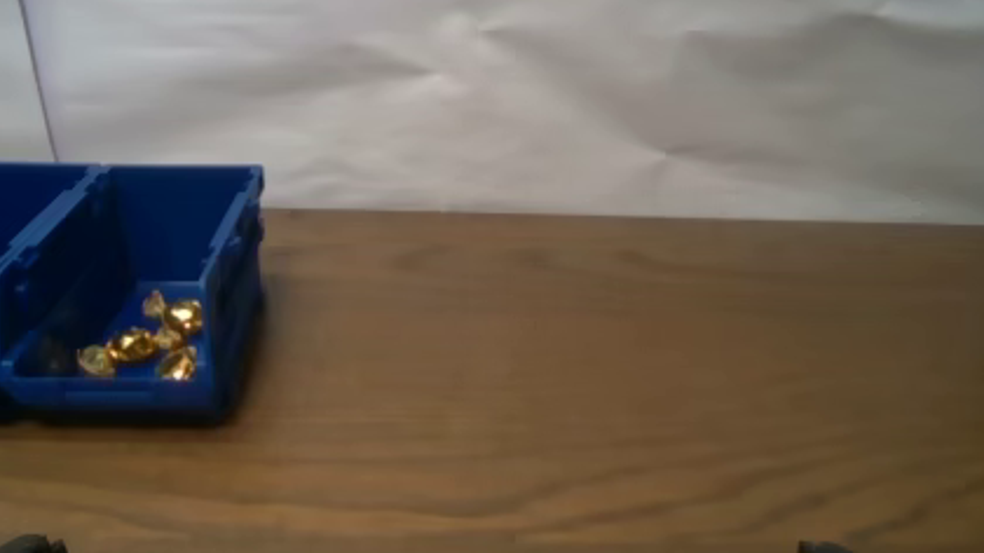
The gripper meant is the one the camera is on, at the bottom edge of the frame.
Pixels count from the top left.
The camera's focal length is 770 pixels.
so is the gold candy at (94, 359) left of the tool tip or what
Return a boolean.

True

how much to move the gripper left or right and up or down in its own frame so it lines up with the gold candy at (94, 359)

7.3 in left, 5.6 in down.

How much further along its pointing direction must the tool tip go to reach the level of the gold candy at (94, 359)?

Around 10.6 in.

